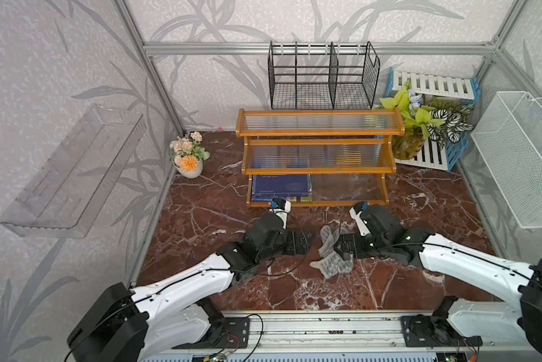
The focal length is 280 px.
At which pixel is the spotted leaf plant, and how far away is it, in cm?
(455, 123), 89.9 cm
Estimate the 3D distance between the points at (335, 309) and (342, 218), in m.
0.28
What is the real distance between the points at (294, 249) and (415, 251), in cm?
29.3
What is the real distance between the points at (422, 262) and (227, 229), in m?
0.61
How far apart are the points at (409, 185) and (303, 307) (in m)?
0.57
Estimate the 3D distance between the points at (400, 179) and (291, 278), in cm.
54.3
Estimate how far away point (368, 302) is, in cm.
80.0
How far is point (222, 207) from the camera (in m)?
1.00
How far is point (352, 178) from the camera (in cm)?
107.4
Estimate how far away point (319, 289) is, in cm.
82.3
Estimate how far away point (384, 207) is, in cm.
66.0
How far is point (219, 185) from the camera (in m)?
1.06
